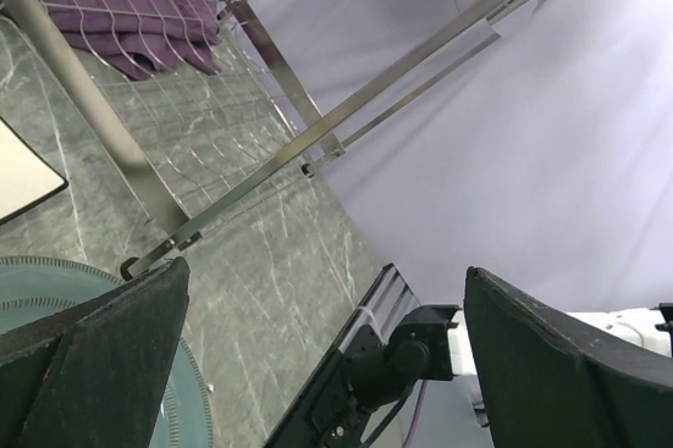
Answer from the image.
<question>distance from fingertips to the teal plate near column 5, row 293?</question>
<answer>Roughly 24.7 cm.</answer>
